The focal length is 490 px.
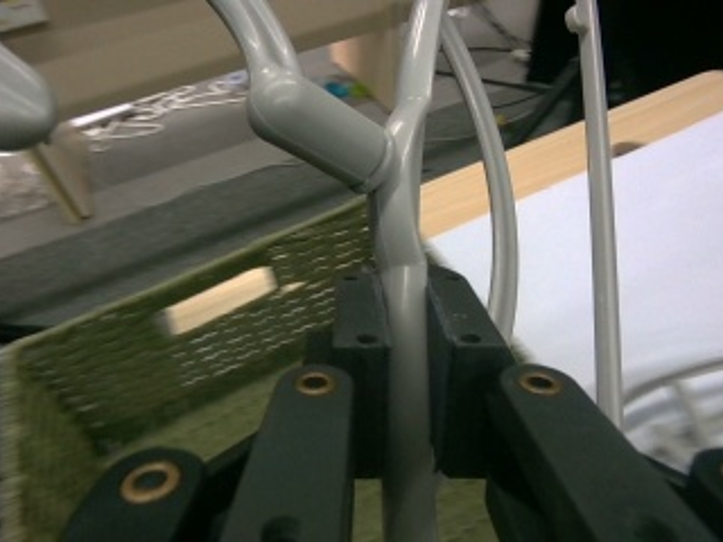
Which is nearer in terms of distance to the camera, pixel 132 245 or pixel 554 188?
pixel 554 188

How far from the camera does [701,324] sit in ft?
1.31

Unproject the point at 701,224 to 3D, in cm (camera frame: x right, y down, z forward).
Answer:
(32.7, -4.5, 47.2)

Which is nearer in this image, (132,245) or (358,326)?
(358,326)

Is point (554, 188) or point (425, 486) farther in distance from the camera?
point (554, 188)

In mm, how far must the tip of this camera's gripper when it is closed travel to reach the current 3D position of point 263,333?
278

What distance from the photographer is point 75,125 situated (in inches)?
80.07

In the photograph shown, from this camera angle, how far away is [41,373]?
30.2 cm

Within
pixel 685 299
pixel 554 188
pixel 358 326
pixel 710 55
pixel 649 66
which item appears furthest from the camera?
pixel 649 66

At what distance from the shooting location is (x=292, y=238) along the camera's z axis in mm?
333

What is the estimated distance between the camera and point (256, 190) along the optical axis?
1.72 meters

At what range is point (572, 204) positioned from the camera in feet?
1.67

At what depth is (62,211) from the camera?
162.6cm

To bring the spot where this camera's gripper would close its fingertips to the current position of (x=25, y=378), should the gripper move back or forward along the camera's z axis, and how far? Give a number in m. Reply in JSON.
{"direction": "forward", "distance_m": 0.172}

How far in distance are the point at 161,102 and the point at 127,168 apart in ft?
1.65

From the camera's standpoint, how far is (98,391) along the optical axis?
335 mm

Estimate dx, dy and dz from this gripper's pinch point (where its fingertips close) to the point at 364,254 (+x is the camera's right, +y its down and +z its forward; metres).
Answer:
(-0.006, -0.020, 0.258)

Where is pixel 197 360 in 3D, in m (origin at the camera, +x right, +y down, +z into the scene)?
(-0.122, 0.066, 0.362)

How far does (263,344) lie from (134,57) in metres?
1.31

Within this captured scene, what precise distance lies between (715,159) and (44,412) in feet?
2.17

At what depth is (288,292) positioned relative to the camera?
362 mm

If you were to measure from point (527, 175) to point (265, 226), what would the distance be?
44.52 inches

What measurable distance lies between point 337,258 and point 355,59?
1934 mm

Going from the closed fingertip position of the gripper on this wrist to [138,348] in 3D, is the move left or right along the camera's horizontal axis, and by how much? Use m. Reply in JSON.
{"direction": "left", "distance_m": 0.160}

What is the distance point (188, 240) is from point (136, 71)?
0.52m

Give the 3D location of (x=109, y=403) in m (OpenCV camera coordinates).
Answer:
(-0.179, 0.094, 0.345)

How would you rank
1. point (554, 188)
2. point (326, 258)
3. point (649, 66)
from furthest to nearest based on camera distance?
point (649, 66) → point (554, 188) → point (326, 258)
